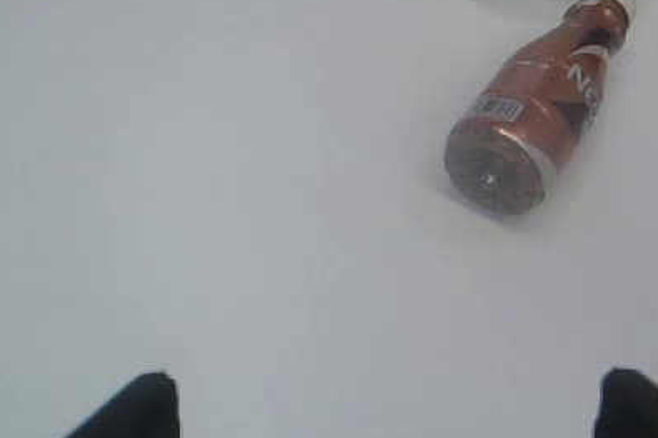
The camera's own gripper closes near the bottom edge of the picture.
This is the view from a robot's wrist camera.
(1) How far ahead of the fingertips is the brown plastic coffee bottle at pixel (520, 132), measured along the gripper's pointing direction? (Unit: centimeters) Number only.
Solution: 27.2
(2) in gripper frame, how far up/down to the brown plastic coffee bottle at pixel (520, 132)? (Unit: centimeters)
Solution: down by 2.9
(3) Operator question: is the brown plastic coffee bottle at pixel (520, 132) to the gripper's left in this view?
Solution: No
